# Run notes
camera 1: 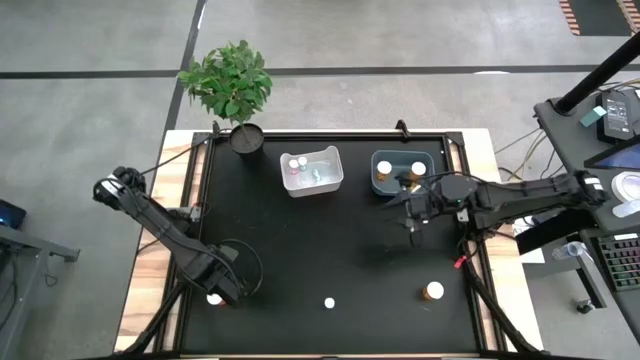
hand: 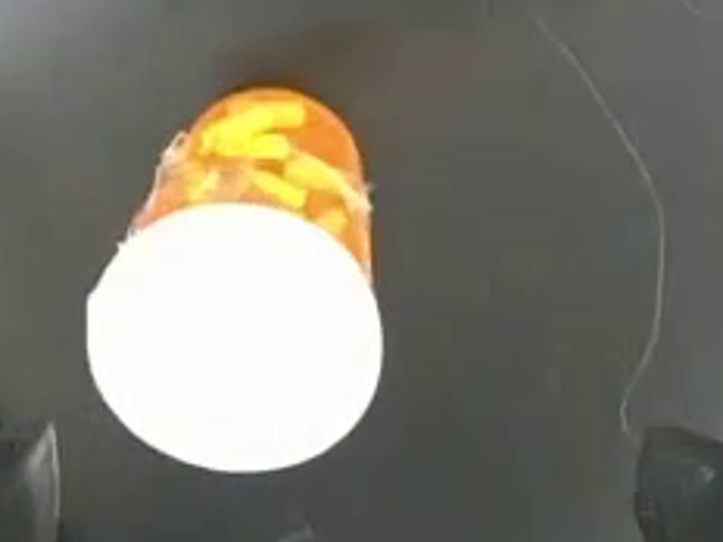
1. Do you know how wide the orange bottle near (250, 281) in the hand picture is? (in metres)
0.039 meters
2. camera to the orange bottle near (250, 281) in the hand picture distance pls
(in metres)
0.144 meters
